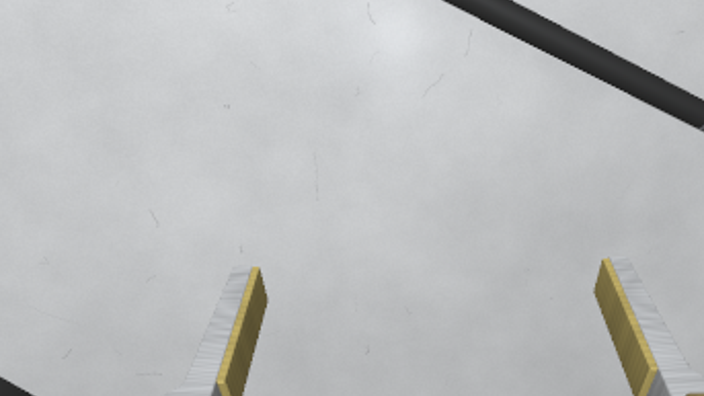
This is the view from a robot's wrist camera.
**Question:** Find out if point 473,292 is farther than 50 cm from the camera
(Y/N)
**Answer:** N

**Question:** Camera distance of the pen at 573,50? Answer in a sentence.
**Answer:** The distance from the camera to the pen at 573,50 is 16.2 cm.

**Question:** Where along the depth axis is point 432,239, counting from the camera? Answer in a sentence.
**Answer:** From where the picture was taken, point 432,239 is about 19.2 cm away.

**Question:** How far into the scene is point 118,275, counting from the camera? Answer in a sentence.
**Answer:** Measured from the camera, point 118,275 is 19.6 cm away.

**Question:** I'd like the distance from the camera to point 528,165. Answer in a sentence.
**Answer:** The distance from the camera to point 528,165 is 18.4 cm.

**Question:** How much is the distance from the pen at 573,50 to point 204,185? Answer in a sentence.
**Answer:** As the crow flies, the pen at 573,50 to point 204,185 is 13.2 cm.

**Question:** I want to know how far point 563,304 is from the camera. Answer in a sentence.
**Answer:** Point 563,304 has a depth from the camera of 20.0 cm.

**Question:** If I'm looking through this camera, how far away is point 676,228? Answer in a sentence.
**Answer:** Point 676,228 has a depth from the camera of 19.1 cm.

